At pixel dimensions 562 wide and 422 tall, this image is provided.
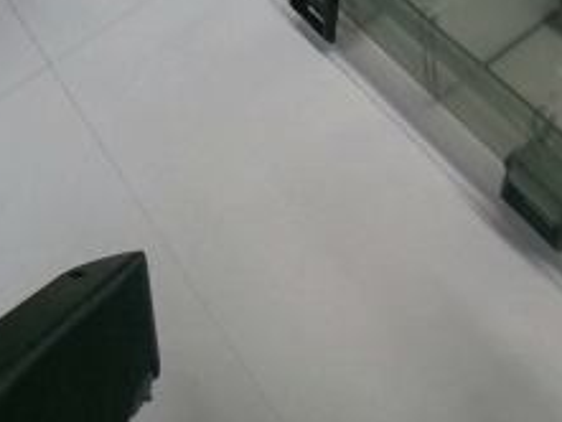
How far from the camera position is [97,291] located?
3.17 inches

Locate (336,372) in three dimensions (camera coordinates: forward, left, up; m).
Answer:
(0.167, -0.017, -0.050)

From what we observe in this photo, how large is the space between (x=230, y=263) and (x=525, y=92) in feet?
0.393

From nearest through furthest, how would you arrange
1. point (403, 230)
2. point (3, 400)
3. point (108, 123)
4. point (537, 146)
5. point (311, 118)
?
point (3, 400) → point (537, 146) → point (403, 230) → point (311, 118) → point (108, 123)

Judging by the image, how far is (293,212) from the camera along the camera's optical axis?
0.196m

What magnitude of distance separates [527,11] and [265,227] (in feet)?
0.391

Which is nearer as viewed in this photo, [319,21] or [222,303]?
[222,303]

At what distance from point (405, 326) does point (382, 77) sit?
0.097m

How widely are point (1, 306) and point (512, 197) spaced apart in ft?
0.597

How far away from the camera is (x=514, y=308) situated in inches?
6.24

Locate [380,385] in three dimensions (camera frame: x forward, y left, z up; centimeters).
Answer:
(16.1, -3.0, -5.2)

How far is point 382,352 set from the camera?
0.543ft

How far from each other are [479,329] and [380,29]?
112mm

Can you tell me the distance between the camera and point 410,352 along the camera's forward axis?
163 mm

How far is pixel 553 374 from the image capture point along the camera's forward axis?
147mm

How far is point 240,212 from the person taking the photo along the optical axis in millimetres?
203

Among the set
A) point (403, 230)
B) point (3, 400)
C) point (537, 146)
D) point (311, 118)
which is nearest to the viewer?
point (3, 400)

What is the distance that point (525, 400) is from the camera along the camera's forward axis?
0.481 ft

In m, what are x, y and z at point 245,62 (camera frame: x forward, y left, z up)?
(0.233, 0.013, 0.060)

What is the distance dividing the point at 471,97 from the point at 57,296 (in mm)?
131

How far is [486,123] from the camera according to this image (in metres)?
0.166

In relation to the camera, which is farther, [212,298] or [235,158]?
[235,158]

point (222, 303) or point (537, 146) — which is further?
point (222, 303)
